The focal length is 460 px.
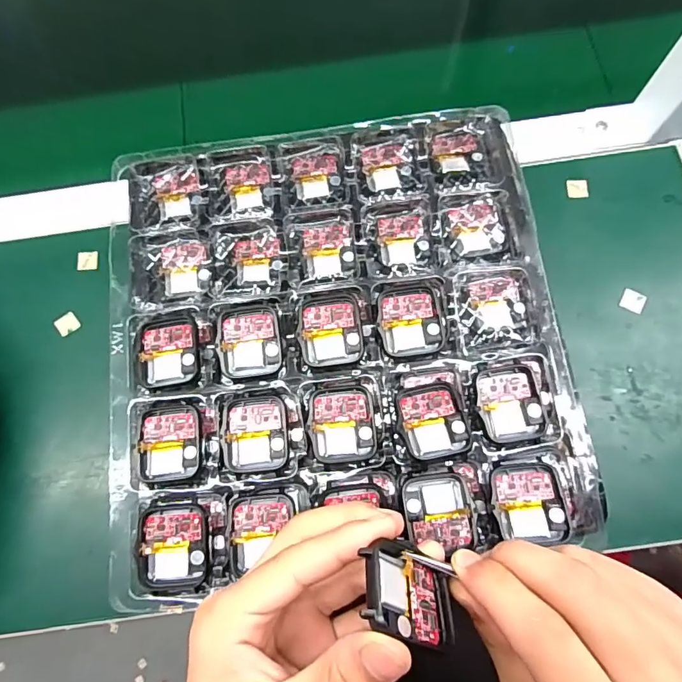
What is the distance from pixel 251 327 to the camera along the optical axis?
278mm

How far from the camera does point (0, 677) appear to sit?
876 millimetres

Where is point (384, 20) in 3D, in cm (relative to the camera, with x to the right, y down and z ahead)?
(6.3, -45.9, 68.2)

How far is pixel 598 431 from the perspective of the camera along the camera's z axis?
32.0 cm

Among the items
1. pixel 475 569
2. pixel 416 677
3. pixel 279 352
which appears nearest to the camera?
pixel 475 569

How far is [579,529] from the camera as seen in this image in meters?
0.24

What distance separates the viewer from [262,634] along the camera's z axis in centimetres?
18.2

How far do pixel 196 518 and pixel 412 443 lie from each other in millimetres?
126

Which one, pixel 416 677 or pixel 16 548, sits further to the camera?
pixel 416 677

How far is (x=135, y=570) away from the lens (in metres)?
0.24

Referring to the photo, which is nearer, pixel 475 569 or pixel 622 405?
pixel 475 569

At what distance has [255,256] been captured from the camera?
30.9cm

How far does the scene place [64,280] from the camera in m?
0.37

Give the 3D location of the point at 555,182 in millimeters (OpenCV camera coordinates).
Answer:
(173, -127, 376)

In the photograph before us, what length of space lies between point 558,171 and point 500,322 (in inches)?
6.80

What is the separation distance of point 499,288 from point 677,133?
0.769ft

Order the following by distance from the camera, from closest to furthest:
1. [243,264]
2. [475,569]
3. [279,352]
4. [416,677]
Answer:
[475,569] < [279,352] < [243,264] < [416,677]

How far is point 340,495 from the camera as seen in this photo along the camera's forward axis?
24.6 centimetres

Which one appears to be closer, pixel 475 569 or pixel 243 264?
pixel 475 569

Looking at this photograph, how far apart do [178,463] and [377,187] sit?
0.22 meters

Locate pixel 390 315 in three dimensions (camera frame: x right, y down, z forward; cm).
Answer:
(3.0, -1.5, 27.7)

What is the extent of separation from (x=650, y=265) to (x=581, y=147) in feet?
0.36

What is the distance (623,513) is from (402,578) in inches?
8.22
